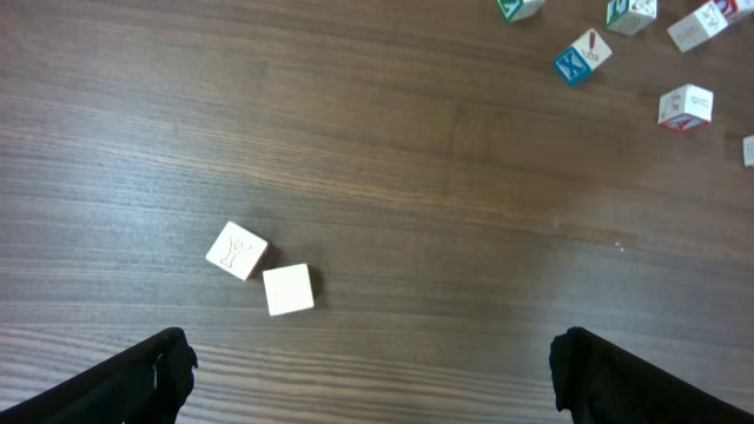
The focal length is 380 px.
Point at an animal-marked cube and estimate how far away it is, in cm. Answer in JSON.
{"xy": [587, 53], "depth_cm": 33.3}
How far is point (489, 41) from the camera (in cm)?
35.0
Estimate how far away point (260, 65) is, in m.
0.31
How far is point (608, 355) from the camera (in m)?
0.08
